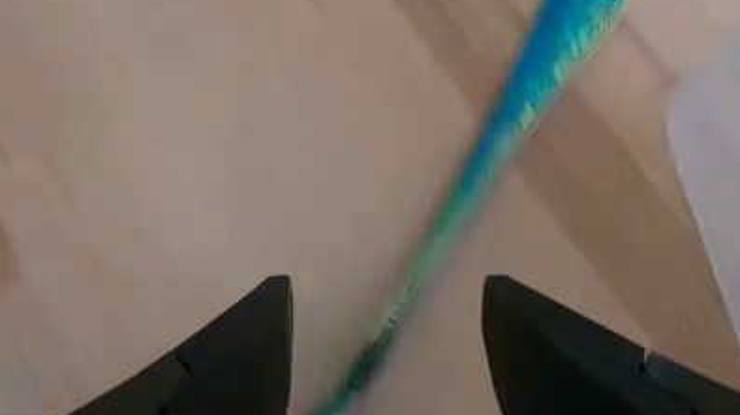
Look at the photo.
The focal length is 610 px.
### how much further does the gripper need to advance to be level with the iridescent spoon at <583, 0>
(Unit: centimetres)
7.6 centimetres

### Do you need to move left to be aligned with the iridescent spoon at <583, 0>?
no

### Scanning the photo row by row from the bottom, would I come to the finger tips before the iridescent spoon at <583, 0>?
yes

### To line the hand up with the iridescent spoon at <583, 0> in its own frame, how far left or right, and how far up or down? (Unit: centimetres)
5.5 centimetres to the right, 4.7 centimetres up

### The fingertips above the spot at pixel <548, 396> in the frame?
yes

